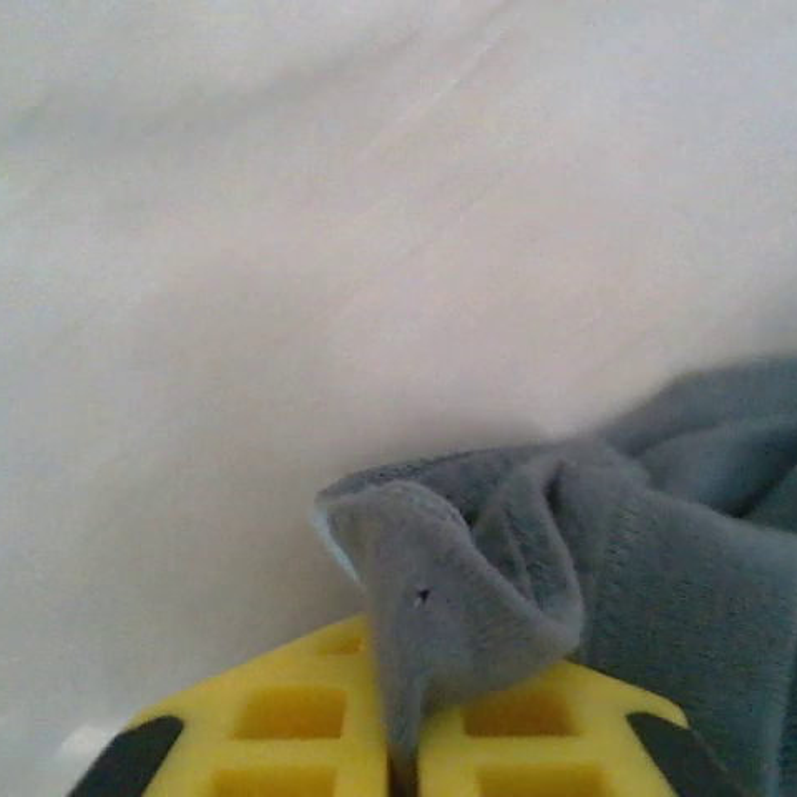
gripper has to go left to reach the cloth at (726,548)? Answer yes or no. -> no
